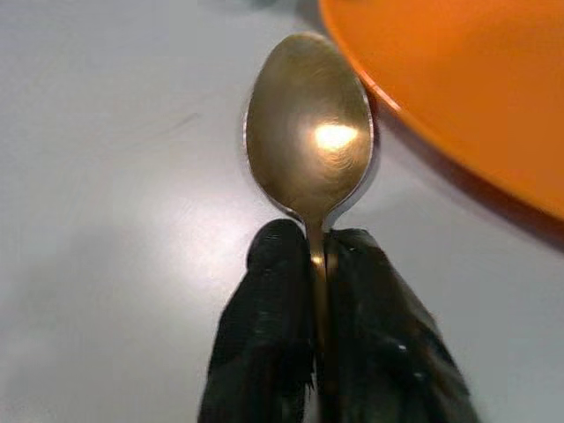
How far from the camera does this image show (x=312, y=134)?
0.109 metres

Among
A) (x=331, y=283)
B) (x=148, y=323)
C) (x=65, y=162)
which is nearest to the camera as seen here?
(x=331, y=283)

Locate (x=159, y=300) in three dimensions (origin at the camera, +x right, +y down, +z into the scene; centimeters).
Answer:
(-3.7, 2.5, 10.6)

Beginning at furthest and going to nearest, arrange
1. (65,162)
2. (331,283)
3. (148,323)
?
1. (65,162)
2. (148,323)
3. (331,283)

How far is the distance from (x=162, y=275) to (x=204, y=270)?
1.3cm

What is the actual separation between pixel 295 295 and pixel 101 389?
0.068 metres

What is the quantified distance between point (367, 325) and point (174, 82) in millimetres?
120

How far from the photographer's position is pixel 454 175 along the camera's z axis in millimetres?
106

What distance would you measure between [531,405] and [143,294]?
0.104 metres

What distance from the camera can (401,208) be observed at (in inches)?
4.03

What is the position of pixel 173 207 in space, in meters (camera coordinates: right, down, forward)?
(-0.036, -0.002, 0.117)

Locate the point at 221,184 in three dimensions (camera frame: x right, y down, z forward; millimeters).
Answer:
(-20, -10, 116)

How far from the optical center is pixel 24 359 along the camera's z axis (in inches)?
4.17

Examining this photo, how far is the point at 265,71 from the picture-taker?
117 mm

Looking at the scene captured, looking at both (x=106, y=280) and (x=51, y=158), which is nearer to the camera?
(x=106, y=280)

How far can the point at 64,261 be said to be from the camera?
11.7cm

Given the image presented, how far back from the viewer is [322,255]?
0.322 ft

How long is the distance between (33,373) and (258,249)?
76 mm

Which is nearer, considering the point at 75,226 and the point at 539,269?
the point at 539,269

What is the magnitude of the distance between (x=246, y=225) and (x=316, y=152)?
0.100 ft

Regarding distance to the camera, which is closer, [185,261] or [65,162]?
[185,261]

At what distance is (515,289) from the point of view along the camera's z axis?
0.091 meters

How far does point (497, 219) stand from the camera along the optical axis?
10.0 cm
